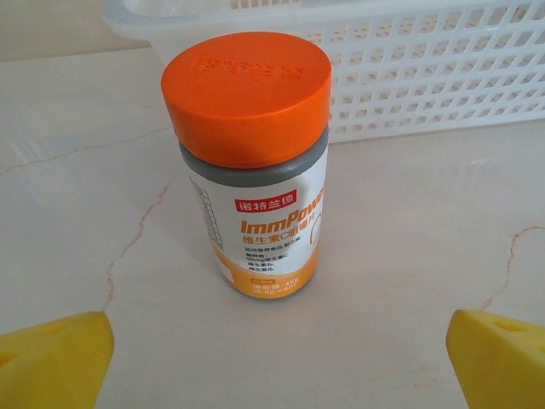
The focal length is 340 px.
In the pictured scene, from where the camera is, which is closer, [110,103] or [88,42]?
[110,103]

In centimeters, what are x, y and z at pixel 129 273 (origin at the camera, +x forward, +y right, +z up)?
(17.8, -7.7, -3.7)

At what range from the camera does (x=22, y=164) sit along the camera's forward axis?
246 millimetres

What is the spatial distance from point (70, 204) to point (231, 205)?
15.8 centimetres

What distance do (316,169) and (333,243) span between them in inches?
3.34

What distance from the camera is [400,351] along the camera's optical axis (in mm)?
146

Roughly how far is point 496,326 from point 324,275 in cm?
9.8

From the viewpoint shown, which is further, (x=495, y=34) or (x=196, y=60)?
(x=495, y=34)

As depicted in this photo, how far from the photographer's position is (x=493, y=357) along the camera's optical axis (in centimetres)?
7.5

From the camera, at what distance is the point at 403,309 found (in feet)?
0.52

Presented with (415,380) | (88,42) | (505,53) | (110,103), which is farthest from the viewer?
(88,42)

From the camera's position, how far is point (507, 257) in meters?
0.17

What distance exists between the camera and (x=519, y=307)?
0.510ft

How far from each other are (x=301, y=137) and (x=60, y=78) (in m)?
0.34

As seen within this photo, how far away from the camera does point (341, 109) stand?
0.636ft

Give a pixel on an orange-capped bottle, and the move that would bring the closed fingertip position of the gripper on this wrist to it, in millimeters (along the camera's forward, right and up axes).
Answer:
(251, 170), offset (4, -8, 44)

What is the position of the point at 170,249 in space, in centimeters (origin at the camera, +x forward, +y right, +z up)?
(18.7, -5.7, -2.5)

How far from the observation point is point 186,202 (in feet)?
0.69
